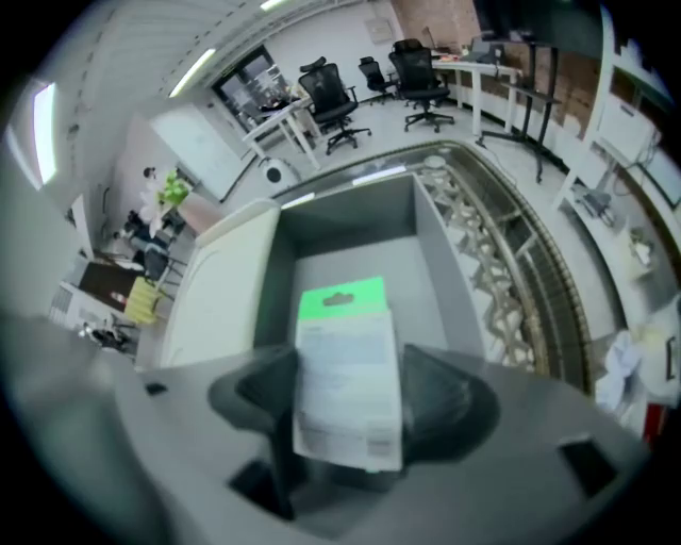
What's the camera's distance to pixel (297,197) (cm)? 28.0 centimetres.
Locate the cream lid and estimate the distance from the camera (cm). (219,286), 11.3 centimetres
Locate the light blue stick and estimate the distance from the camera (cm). Not visible.
